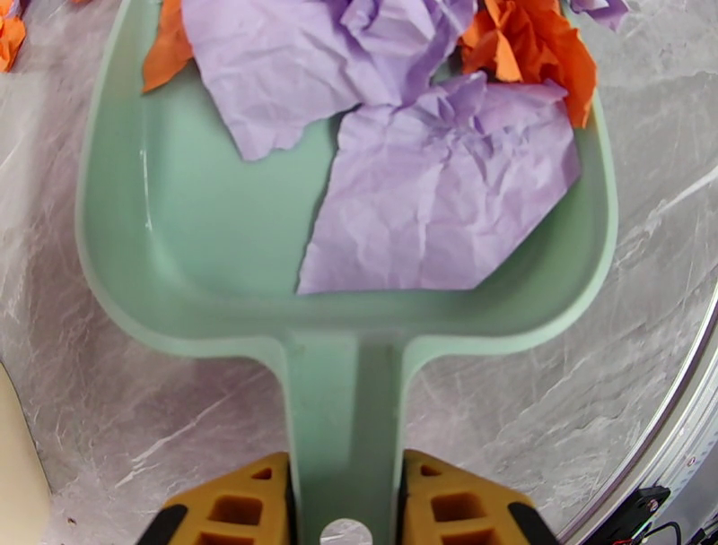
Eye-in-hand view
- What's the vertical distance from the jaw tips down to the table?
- 4.7 centimeters
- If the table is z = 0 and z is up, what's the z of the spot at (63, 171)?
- 0.0 centimeters
